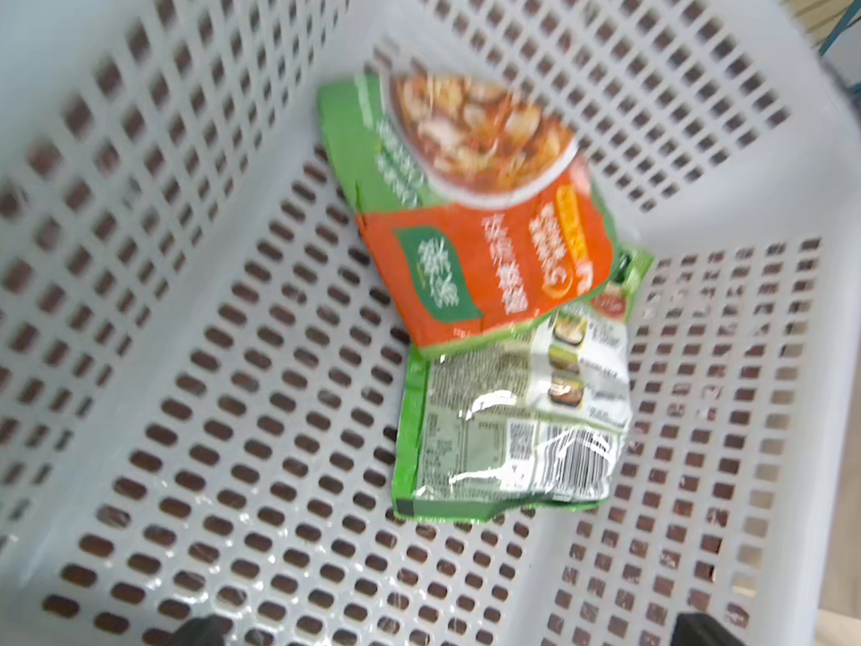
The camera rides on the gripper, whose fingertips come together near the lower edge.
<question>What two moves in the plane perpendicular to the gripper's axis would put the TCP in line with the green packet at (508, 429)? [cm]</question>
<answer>Right by 3 cm and down by 4 cm</answer>
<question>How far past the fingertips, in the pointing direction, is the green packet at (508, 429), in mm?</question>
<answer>121 mm</answer>
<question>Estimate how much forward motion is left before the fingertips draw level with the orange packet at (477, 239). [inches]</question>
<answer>6 in</answer>
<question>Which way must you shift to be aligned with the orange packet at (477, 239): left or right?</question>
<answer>Right</answer>
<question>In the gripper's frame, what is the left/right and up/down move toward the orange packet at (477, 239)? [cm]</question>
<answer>Right by 1 cm and up by 3 cm</answer>
